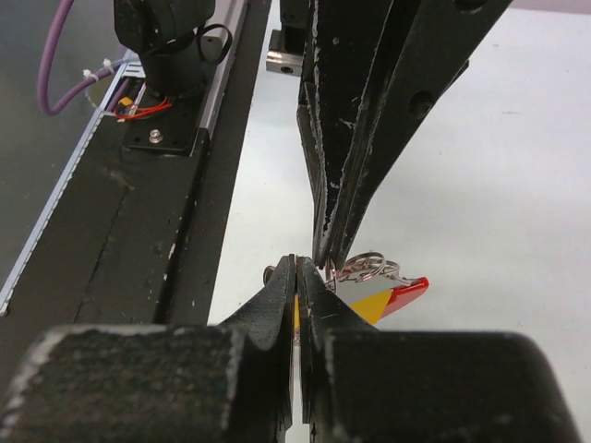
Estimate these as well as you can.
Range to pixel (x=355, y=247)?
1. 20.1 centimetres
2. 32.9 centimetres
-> 2
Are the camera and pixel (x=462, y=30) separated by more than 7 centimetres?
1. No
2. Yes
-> 2
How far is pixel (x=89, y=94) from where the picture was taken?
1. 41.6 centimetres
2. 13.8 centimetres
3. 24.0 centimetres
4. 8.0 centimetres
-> 1
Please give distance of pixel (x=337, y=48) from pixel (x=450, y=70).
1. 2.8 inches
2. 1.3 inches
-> 2
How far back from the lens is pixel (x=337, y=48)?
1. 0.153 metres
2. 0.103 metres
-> 2
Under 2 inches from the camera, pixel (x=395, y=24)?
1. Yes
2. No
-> 2
